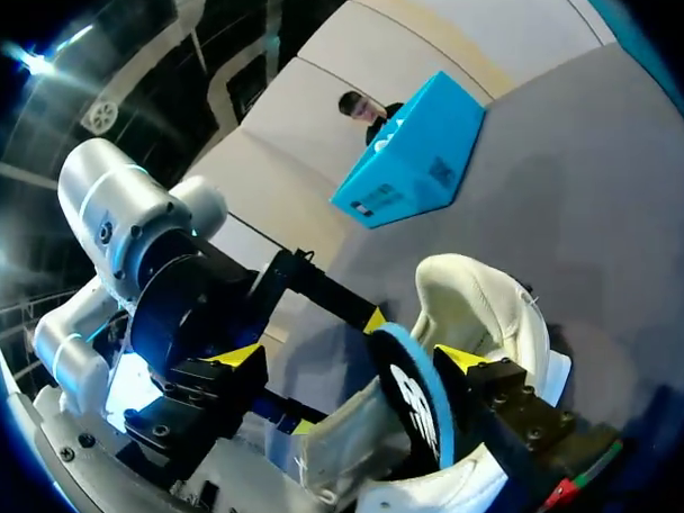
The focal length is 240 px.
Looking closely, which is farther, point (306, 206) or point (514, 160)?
point (306, 206)

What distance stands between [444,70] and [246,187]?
6.371ft

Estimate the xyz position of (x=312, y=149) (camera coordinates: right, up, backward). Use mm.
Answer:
(-246, 869, -1770)

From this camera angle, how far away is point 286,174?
1722mm

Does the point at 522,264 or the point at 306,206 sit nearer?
the point at 522,264

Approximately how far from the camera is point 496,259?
0.207 meters

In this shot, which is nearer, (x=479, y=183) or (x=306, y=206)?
(x=479, y=183)

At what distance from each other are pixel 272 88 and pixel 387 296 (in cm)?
203.8

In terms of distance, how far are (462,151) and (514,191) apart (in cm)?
18.1

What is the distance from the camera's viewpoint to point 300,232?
5.461ft

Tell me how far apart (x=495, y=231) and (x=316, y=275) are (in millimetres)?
208

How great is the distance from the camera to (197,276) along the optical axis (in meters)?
0.094

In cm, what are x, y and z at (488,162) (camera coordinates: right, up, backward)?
(23.1, 15.2, -30.3)

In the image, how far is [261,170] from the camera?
1649 mm

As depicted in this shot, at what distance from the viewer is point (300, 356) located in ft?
1.967

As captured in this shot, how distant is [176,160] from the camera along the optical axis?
12.839 ft

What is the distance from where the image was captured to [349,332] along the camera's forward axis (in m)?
0.426
